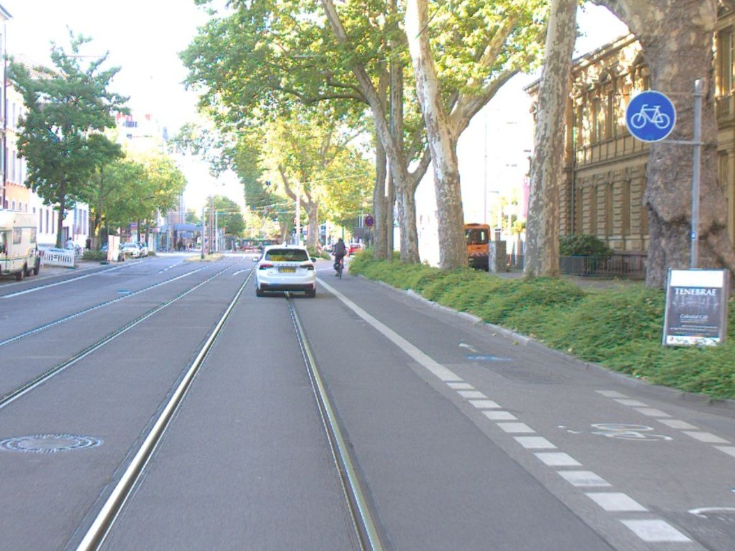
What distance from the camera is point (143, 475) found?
758cm

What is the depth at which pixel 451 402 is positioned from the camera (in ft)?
36.9

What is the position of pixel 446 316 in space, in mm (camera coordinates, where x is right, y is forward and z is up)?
(1762, 25233, -863)

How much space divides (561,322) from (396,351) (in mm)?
2784

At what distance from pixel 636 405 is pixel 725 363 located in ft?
4.62

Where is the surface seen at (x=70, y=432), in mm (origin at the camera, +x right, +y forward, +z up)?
(-2388, 8946, -1205)

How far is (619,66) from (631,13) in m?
36.6

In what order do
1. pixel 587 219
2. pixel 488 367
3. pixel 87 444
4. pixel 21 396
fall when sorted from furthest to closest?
pixel 587 219 → pixel 488 367 → pixel 21 396 → pixel 87 444

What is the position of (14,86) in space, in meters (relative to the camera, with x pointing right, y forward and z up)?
(-23.35, 73.01, 11.95)

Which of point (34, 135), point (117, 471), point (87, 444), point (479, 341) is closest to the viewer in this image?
point (117, 471)

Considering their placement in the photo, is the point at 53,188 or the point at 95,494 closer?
the point at 95,494

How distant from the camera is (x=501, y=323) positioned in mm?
21707

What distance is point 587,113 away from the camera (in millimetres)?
57042

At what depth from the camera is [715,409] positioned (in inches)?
453

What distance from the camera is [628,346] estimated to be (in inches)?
576

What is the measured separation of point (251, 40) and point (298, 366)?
42162mm

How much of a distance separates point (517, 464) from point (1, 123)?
2680 inches

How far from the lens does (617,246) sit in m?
52.1

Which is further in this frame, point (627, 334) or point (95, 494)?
point (627, 334)

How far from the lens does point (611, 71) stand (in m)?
53.1

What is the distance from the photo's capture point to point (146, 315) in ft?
76.3

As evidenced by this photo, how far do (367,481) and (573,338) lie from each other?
31.2 ft

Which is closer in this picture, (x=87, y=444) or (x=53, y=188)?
(x=87, y=444)
